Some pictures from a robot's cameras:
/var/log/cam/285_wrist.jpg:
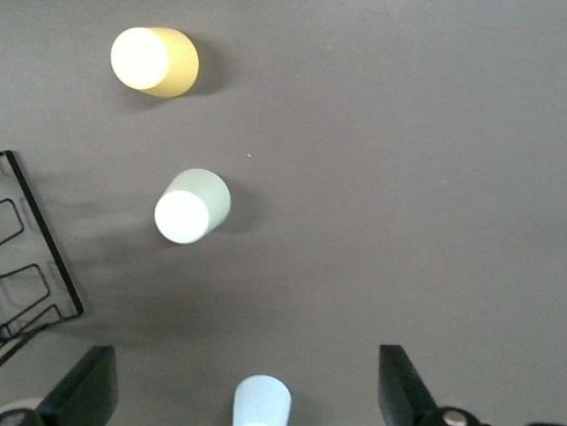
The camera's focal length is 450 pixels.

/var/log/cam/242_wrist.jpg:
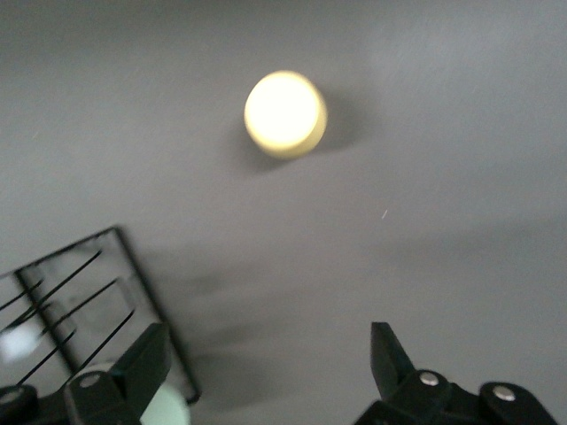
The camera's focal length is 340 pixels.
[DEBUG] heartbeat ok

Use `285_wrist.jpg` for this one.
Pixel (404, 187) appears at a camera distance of 53 cm.
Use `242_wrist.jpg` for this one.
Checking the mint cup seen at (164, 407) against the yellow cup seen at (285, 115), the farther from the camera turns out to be the mint cup.
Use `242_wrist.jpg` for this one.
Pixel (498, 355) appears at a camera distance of 38 cm.
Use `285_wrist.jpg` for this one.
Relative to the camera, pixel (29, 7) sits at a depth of 48 cm.
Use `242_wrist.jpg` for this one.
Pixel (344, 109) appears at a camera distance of 34 cm.
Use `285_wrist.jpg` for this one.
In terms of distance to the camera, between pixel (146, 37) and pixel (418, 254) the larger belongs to pixel (418, 254).
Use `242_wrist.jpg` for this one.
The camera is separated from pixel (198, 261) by 38 cm.
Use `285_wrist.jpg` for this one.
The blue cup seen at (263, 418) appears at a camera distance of 53 cm.
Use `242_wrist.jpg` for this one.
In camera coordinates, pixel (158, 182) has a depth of 36 cm.
